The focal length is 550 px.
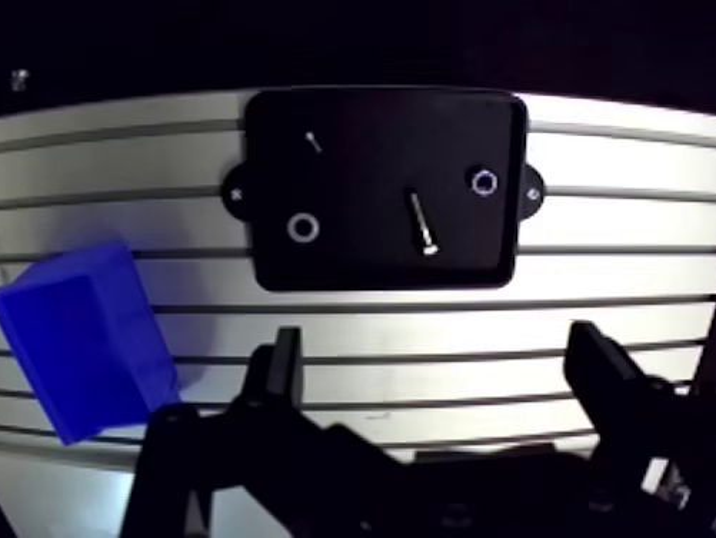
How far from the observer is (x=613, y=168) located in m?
0.40

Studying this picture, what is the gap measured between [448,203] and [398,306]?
96mm

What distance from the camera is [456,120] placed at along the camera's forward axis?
1.247 feet

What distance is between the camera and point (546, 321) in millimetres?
455

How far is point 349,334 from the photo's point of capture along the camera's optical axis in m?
0.45

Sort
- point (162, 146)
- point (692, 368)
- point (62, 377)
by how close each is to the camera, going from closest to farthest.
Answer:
1. point (162, 146)
2. point (62, 377)
3. point (692, 368)

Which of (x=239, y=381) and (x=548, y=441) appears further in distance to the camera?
(x=548, y=441)

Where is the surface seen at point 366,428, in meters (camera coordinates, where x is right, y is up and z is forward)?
(0.008, -0.148, 0.495)

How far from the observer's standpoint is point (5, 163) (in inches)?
14.93

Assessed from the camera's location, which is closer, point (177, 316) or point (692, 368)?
point (177, 316)

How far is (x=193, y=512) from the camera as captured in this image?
0.302ft

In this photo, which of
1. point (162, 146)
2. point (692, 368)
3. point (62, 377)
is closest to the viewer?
point (162, 146)

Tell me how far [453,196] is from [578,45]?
3.299 feet

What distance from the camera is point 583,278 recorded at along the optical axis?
44.0 cm

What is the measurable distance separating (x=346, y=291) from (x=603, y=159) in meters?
0.23

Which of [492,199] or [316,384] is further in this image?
[316,384]

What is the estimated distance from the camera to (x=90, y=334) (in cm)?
44.1

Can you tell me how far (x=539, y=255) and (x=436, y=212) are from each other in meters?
0.10

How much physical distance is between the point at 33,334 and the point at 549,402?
0.47 meters

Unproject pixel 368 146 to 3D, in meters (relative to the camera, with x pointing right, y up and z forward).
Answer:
(0.007, 0.087, 0.386)

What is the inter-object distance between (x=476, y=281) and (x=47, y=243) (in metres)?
0.36

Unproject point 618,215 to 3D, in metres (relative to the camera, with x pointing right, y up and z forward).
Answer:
(0.216, 0.045, 0.418)

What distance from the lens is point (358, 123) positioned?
378mm
